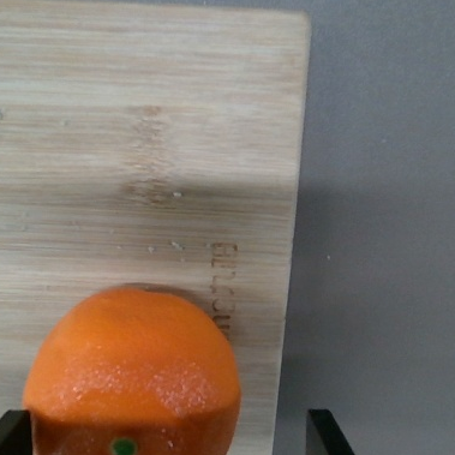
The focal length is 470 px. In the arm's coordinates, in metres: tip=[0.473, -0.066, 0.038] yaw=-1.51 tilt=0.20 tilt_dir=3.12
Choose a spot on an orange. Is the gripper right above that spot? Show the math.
Orange: at (132, 397)
Spot straight below the gripper: (170, 420)
Error right in the image ≈ -0.009 m
Error up in the image ≈ 0.024 m
Image right, in the arm's axes = (cos(yaw), sin(yaw)) = (cos(-1.51), sin(-1.51)) = (0.061, -0.998)
Image up, in the arm's axes = (-sin(yaw), cos(yaw)) = (0.998, 0.061)
Move = error right × image right + error up × image up = -0.009 × (0.061, -0.998) + 0.024 × (0.998, 0.061) = (0.023, 0.010) m
New position = tip + move = (0.473, -0.066) + (0.023, 0.010) = (0.496, -0.056) m
Length of the move = √(0.023² + 0.010²) = 0.025 m
Lined up (within 0.02 m)? 0.025 ≥ 0.02, so no
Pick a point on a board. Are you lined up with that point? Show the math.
Board: at (23, 155)
Spot straight below the gripper: (170, 420)
Error right in the image ≈ -0.053 m
Error up in the image ≈ 0.090 m
Image right, in the arm's axes = (cos(yaw), sin(yaw)) = (cos(-1.51), sin(-1.51)) = (0.061, -0.998)
Image up, in the arm's axes = (-sin(yaw), cos(yaw)) = (0.998, 0.061)
Move = error right × image right + error up × image up = -0.053 × (0.061, -0.998) + 0.090 × (0.998, 0.061) = (0.087, 0.058) m
New position = tip + move = (0.473, -0.066) + (0.087, 0.058) = (0.560, -0.008) m
Length of the move = √(0.087² + 0.058²) = 0.105 m
Lined up (within 0.02 m)? 0.105 ≥ 0.02, so no
